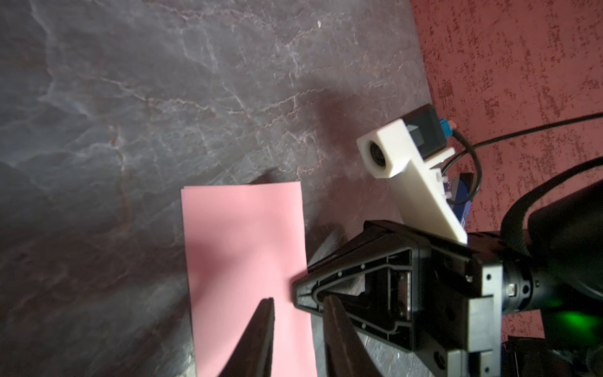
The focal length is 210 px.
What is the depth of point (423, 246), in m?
0.13
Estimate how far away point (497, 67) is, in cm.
46.9
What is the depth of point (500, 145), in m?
0.49
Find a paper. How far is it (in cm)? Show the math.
Location: (243, 223)
Endpoints: (189, 287), (294, 278)
Span in pixels = sqrt((294 - 189)^2 + (287 - 278)^2) = 105 px
Real span ≈ 6.4 cm
Distance from the camera = focal length * real span / span in pixels = 210 * 6.4 / 105 = 12.8 cm
